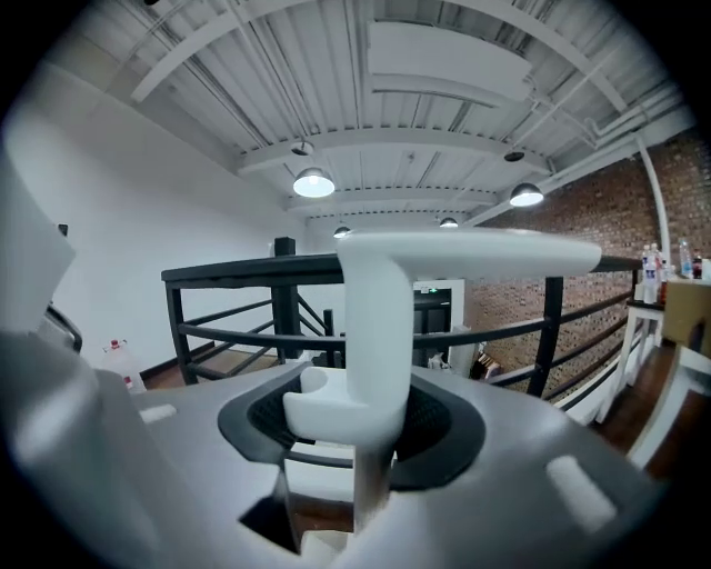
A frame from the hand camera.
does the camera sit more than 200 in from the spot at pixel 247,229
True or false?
false
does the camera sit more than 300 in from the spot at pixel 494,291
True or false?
false
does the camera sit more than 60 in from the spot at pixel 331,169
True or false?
true
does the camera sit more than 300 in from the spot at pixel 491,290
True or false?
false
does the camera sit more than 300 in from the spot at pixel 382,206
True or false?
false
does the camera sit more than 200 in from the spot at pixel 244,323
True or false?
false
